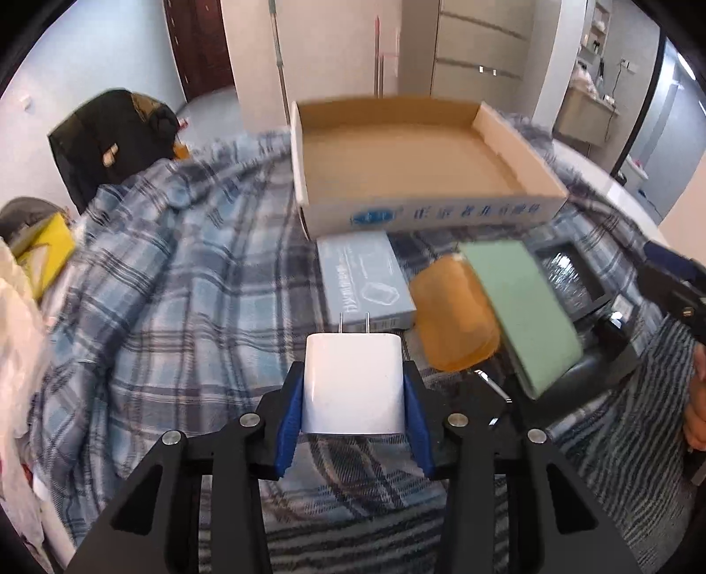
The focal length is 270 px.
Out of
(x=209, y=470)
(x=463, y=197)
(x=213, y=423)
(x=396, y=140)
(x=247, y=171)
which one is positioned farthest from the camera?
(x=396, y=140)

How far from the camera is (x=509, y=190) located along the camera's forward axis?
24.1 cm

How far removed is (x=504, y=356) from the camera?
5.81 inches

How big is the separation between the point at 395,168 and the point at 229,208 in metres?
0.161

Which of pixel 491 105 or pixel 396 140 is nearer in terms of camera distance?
pixel 396 140

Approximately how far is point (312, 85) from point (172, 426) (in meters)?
1.666

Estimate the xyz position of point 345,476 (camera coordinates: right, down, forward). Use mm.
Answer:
(-4, 94, 112)

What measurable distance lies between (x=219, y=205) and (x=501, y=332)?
23.5 centimetres

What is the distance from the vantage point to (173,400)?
0.132 meters

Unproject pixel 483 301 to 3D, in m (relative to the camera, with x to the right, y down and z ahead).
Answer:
(0.068, 0.007, 0.131)

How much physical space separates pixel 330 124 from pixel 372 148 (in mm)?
67

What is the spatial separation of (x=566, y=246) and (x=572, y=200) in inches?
4.63

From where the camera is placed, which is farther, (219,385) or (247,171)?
(247,171)

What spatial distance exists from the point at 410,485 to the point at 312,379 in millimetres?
78

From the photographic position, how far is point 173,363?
14.7 centimetres

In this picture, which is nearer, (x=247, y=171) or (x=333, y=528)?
(x=333, y=528)

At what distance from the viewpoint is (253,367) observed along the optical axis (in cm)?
13.7

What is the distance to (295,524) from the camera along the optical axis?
0.093 m

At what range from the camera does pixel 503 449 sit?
0.059m

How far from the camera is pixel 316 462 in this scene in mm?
116

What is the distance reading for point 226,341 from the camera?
145 millimetres

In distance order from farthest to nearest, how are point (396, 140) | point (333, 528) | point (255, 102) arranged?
point (255, 102) > point (396, 140) > point (333, 528)

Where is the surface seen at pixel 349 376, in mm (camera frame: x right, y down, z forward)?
(-1, 35, 103)
